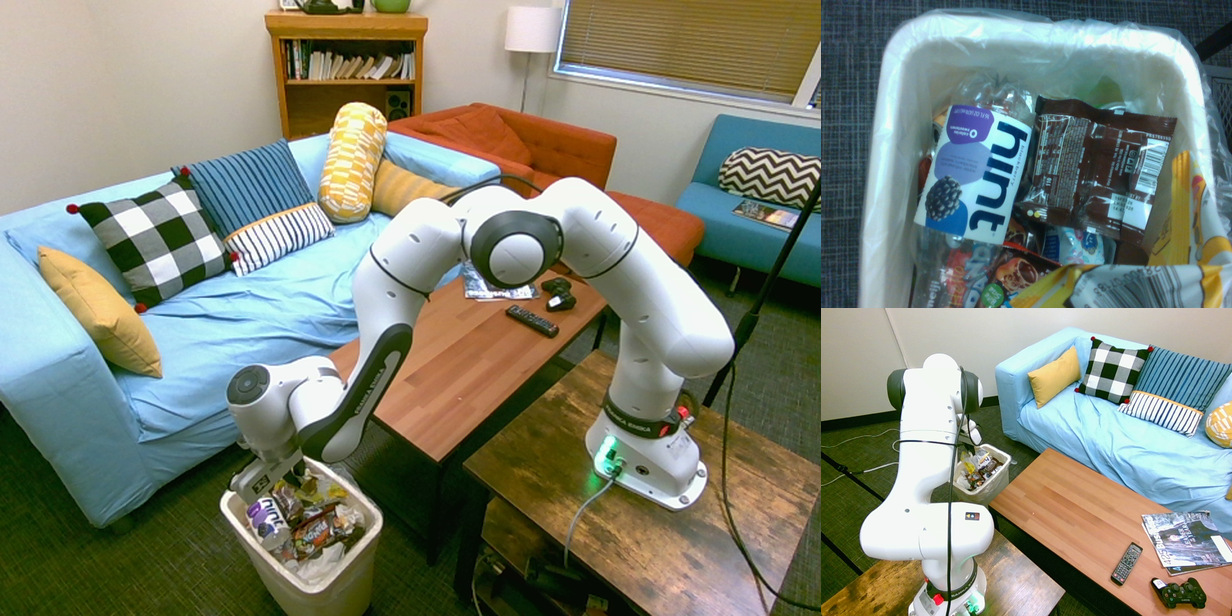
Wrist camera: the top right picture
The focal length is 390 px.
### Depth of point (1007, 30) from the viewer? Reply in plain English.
Maybe 0.299 meters.

